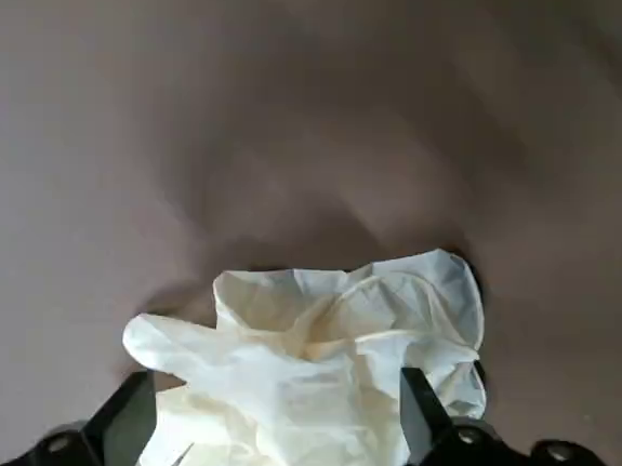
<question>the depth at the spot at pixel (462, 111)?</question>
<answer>15.7 centimetres.</answer>
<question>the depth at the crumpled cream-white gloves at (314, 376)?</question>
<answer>15.4 centimetres.</answer>
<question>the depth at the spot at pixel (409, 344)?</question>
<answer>16.2 centimetres.</answer>
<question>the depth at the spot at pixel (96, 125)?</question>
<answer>15.7 centimetres.</answer>
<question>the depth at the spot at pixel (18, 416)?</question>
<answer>18.1 centimetres.</answer>
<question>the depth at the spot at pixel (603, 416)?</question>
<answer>18.3 centimetres.</answer>
